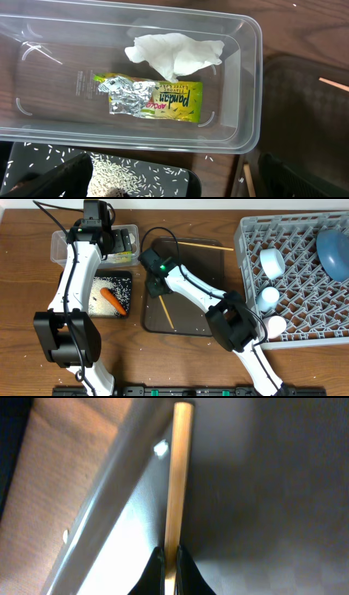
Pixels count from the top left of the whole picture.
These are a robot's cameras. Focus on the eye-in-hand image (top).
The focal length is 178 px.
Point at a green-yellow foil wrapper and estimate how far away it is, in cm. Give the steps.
Pixel: (152, 100)
Edge pixels: (108, 93), (201, 103)
Span in the image = sqrt((201 - 108)**2 + (103 - 93)**2) = 94 px
Real span ~ 12.3 cm
Distance = focal length * real span / span in the image = 178 * 12.3 / 94 = 23.3 cm
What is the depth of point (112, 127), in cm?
25.4
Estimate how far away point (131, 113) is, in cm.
23.6
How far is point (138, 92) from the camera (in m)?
0.223
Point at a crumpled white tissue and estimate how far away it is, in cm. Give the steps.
Pixel: (174, 54)
Edge pixels: (168, 81), (177, 33)
Span in the image = sqrt((177 - 168)**2 + (81 - 33)**2) = 49 px
Real span ~ 5.7 cm
Distance = focal length * real span / span in the image = 178 * 5.7 / 49 = 20.7 cm
